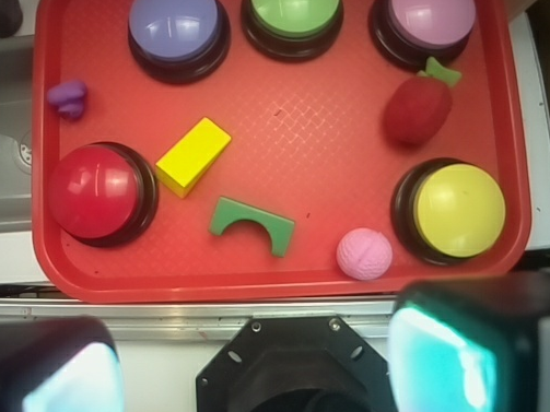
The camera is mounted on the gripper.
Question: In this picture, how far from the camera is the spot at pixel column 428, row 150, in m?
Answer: The depth is 0.306 metres.

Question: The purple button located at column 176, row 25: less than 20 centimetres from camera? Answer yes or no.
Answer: No.

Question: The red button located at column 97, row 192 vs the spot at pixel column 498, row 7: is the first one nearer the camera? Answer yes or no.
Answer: Yes.

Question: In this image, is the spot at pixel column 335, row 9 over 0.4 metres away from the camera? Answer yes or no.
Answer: No.

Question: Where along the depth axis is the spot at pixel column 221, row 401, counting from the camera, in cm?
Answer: Approximately 26.9 centimetres.

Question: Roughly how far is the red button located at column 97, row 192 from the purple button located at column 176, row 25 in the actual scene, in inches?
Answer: Close to 5.6 inches.

